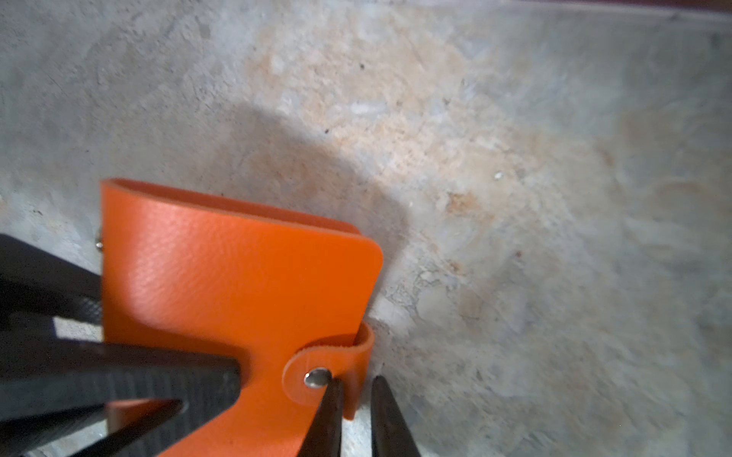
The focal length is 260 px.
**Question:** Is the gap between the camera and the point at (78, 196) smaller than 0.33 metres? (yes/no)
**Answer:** Yes.

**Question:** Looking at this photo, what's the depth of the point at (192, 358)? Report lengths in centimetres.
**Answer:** 7.3 centimetres.

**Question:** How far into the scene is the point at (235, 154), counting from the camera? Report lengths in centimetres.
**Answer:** 10.3 centimetres.

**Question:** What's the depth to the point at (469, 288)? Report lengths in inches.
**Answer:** 3.2 inches.

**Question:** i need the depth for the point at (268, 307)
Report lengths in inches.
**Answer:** 2.9 inches.

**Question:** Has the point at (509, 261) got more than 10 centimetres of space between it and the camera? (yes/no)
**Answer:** No.

